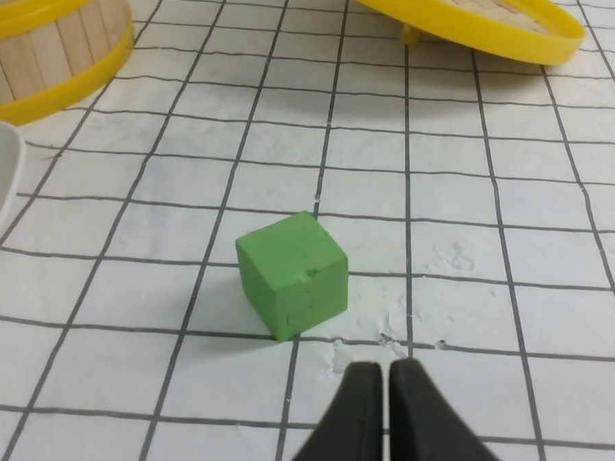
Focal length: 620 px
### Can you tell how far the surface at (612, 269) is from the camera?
approximately 28.9 cm

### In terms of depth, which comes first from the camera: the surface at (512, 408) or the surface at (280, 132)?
the surface at (512, 408)

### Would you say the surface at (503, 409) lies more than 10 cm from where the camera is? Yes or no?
yes

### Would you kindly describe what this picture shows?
A green block sits on a white surface marked with a dark grid, with yellow-rimmed round objects at the top and a dark object at the bottom edge.

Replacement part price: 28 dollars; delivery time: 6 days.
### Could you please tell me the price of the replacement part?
28 dollars

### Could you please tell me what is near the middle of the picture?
It is a green cube-shaped block.

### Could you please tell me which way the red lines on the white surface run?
The lines are black, forming a grid.

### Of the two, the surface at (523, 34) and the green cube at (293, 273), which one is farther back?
the surface at (523, 34)

